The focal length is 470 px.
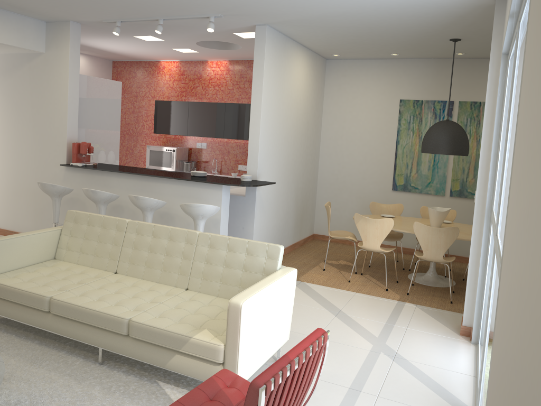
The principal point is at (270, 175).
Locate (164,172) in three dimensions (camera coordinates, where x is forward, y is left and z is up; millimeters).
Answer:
(6381, 1445, 45)

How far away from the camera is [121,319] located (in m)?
3.34

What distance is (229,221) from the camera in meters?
6.28

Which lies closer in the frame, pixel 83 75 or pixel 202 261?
pixel 202 261

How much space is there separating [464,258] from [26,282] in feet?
20.3

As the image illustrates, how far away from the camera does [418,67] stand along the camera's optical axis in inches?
297

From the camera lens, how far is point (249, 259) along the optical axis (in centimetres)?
382

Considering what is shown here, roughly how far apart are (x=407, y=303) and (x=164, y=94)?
21.3 ft

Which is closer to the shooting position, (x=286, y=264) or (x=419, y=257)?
(x=419, y=257)

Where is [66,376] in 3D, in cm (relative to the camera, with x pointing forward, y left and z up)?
(332, 145, -142)

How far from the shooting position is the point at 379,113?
784 cm

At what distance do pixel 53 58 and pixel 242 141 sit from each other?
141 inches

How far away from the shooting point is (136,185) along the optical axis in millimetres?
6106

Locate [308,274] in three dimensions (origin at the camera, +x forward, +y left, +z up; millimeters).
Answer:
(6228, -510, -1321)

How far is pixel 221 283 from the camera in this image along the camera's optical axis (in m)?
3.88

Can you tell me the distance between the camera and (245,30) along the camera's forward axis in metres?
6.34

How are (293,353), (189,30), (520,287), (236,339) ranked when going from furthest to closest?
(189,30)
(236,339)
(293,353)
(520,287)

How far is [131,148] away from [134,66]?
1725mm

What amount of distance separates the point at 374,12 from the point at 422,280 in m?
3.51

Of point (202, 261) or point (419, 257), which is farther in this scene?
point (419, 257)

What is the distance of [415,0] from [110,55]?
6812mm

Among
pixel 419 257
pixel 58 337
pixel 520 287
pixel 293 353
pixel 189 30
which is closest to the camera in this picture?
pixel 520 287

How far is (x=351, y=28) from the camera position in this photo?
586 centimetres
